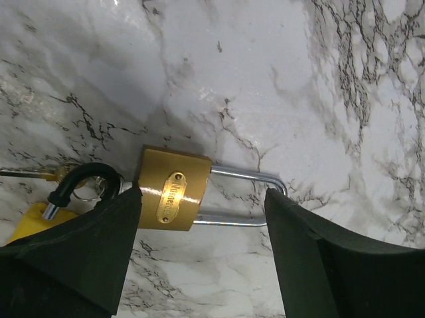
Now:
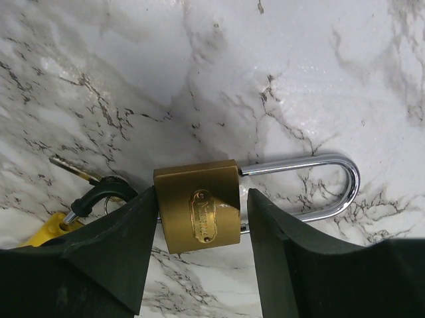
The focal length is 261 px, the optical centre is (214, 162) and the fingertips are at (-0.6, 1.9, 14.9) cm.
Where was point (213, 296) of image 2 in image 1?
[178, 289]
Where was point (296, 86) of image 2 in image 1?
[246, 107]
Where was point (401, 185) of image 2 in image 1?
[324, 184]
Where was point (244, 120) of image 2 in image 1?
[206, 133]
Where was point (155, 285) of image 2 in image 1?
[126, 283]
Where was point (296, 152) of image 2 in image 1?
[247, 159]
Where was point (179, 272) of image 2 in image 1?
[149, 269]
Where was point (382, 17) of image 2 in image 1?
[304, 60]
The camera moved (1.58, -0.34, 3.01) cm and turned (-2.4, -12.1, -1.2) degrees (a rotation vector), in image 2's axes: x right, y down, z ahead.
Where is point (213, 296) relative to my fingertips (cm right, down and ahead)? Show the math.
Same point in image 1: (178, 289)
Lens distortion: small
Without the rotation = (178, 289) rotated by (2.4, 12.1, 1.2) degrees = (231, 275)
Disparity in y = 275 - 296 = -21 px
Pixels from centre = 275 - 162 = 113 px
Depth = (focal length * move down - pixels from centre * move ahead) / disparity = (261 * (-0.34) - 113 * 3.01) / (-21) = (-88.74 - 340.13) / (-21) = -428.87 / (-21) = 20.4 cm
Right of the camera = (x - centre x) * depth / focal length = (213 - 214) * 20.4 / 261 = -0.1 cm
Down from the camera = (y - centre y) * depth / focal length = (296 - 162) * 20.4 / 261 = 10.5 cm
Offset = (right, down, depth) - fingertips = (-0.1, 10.5, 20.4) - (-0.6, 1.9, 14.9) = (0.5, 8.6, 5.5) cm
Would the fingertips close on that exact spot? no
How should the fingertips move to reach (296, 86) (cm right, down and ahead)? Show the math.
Same point in image 1: (246, 107)
Lens distortion: small
Without the rotation = (246, 107) rotated by (2.4, 12.1, 1.2) degrees = (306, 94)
Disparity in x = 306 - 296 = 10 px
Pixels from centre = 306 - 214 = 92 px
Depth = (focal length * move right - pixels from centre * move ahead) / disparity = (261 * 1.58 - 92 * 3.01) / 10 = (412.38 - 276.92) / 10 = 135.46 / 10 = 13.5 cm
Right of the camera = (x - centre x) * depth / focal length = (296 - 214) * 13.5 / 261 = 4.2 cm
Down from the camera = (y - centre y) * depth / focal length = (86 - 162) * 13.5 / 261 = -3.9 cm
Offset = (right, down, depth) - fingertips = (4.2, -3.9, 13.5) - (-0.6, 1.9, 14.9) = (4.8, -5.8, -1.4) cm
Would the fingertips close on that exact spot? no
